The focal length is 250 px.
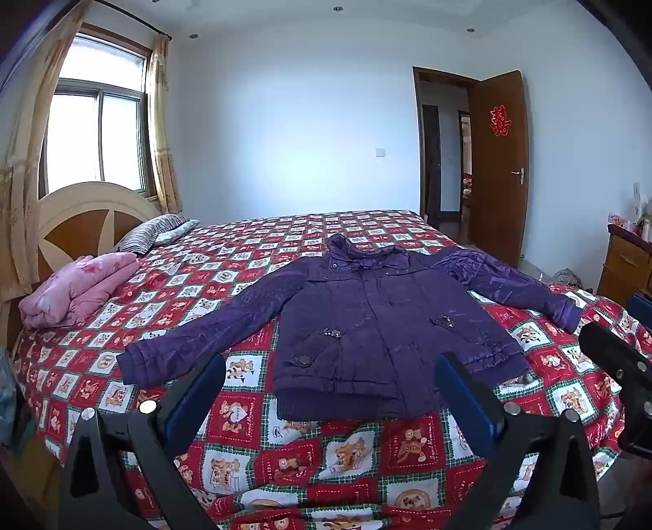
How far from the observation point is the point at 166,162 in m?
1.636

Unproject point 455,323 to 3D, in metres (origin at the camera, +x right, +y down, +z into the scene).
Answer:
(0.252, 0.082, 0.449)

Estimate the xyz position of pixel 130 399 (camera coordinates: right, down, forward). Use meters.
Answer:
(-0.356, 0.211, 0.311)

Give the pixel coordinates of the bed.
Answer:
(309, 460)

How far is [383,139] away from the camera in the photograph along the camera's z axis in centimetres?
223.9

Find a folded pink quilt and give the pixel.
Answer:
[77, 289]

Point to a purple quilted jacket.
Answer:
(378,321)

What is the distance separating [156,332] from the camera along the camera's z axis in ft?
1.650

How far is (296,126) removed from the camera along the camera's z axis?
84.27 inches

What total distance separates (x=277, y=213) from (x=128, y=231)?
1511 millimetres

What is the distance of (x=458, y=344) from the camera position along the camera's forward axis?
38.5 cm

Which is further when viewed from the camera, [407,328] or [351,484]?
[407,328]

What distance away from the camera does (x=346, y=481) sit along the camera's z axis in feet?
0.796

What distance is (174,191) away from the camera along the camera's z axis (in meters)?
1.787

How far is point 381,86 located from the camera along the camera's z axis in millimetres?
1961

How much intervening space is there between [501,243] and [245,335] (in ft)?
8.913

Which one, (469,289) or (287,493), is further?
(469,289)

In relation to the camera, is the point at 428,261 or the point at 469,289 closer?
the point at 469,289

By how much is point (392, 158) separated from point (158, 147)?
2.244m

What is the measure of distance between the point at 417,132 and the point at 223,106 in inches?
79.95
